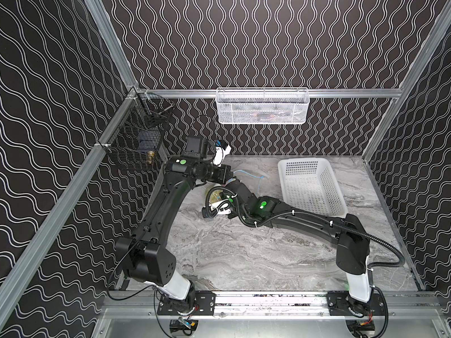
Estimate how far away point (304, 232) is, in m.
0.525
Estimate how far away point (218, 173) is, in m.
0.691
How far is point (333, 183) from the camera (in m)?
0.996
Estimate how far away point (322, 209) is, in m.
1.009
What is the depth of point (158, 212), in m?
0.467
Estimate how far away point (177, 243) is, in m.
0.905
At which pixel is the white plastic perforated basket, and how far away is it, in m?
(309, 185), 1.096 m
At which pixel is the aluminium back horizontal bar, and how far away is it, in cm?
(140, 92), 92.5 cm
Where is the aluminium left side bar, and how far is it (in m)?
(89, 162), 0.666 m
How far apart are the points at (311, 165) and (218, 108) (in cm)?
54.0
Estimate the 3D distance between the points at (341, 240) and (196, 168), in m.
0.398
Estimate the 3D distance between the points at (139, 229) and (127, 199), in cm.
56.6
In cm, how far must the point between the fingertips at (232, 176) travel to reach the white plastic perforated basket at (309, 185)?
47.9
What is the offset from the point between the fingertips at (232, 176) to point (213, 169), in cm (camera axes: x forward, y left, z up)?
-11.7, 4.9, 2.0
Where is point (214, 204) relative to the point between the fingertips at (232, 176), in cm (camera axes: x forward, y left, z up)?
-9.5, 5.3, -9.4
